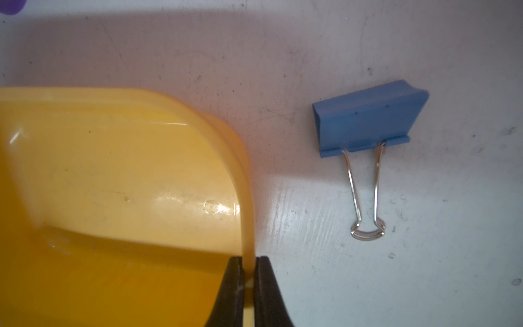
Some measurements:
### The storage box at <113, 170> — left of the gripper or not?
yes

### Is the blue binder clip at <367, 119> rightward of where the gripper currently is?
yes

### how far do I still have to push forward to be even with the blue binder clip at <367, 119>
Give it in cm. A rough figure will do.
4 cm

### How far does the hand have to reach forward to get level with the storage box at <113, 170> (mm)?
75 mm

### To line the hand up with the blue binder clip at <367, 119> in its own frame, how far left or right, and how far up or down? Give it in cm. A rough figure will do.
6 cm right, 6 cm up

